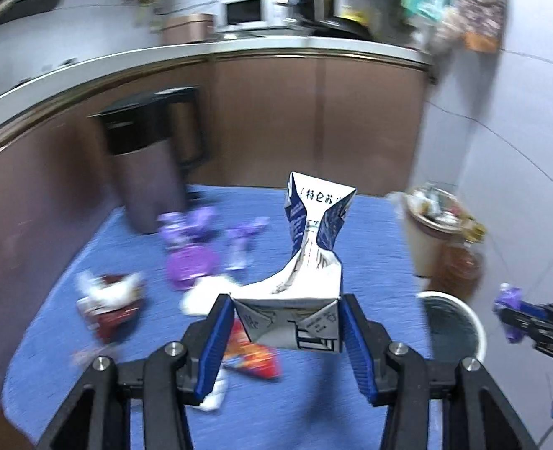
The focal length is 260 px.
From the viewpoint of this photo, pixel (101, 175) is 0.468 metres away.
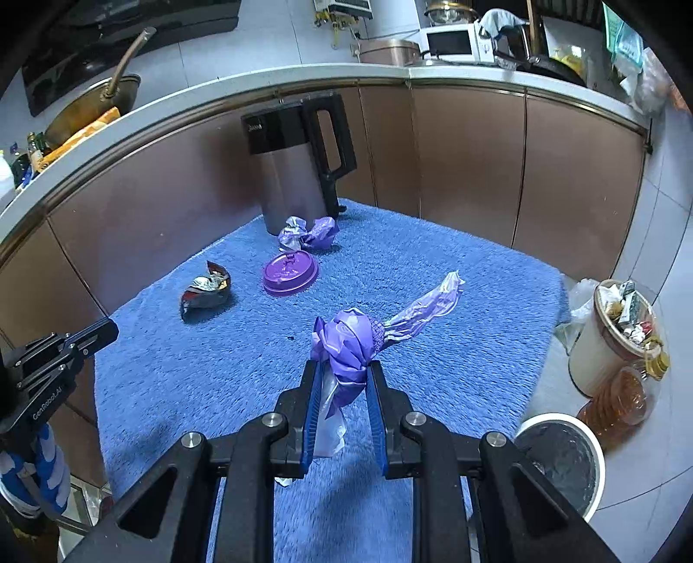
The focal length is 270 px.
From the viewpoint of this photo, pixel (387, 204) is 0.951 metres away.
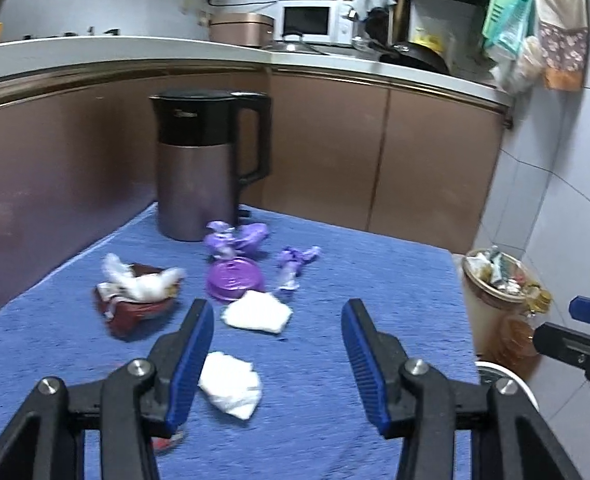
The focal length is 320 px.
From the viewpoint of this photo, pixel (206, 420) is 0.252 metres away.
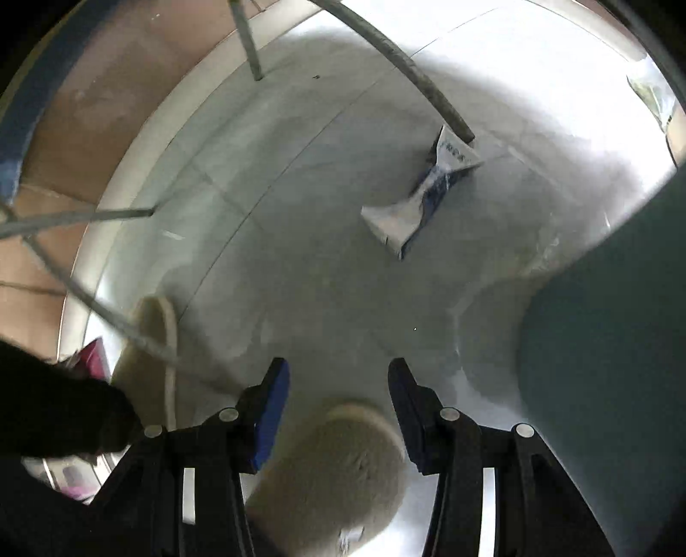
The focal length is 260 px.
From the viewpoint of this photo, pixel (525, 155) is 0.204 metres away.
